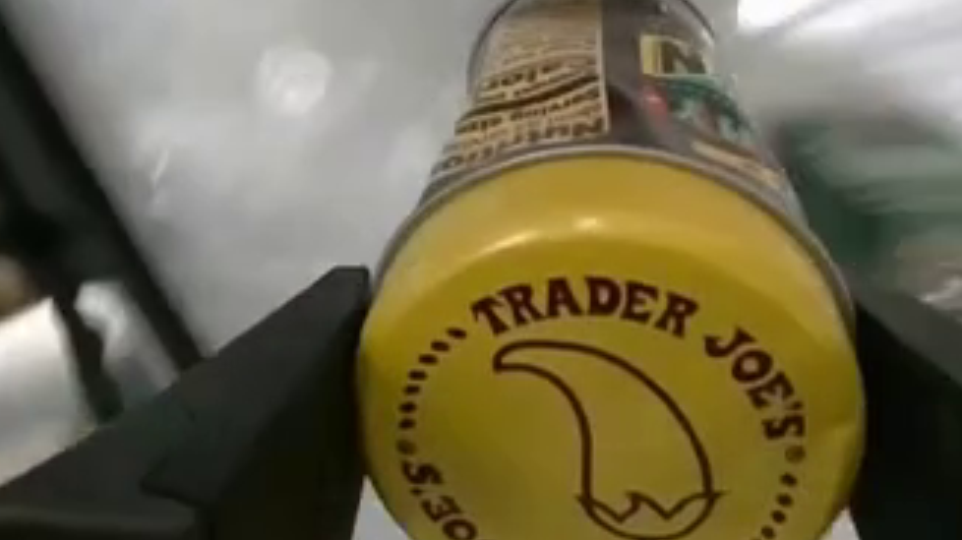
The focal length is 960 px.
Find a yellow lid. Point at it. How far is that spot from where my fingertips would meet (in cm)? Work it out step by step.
Where the fingertips would meet: pixel (598, 309), depth ≈ 11.0 cm
Yellow lid: pixel (609, 385), depth ≈ 8.1 cm
Ahead = object depth - fingertip depth = 8.1 - 11.0 = -2.9 cm
Right of the fingertips ≈ -0.2 cm
Down from the fingertips ≈ 0.1 cm
Straight-line distance = √(ahead² + right² + down²) = √((-2.9)² + (-0.2)² + 0.1²) = 2.9 cm
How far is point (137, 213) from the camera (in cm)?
20.8
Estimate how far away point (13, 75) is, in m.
0.190
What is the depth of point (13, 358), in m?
0.198
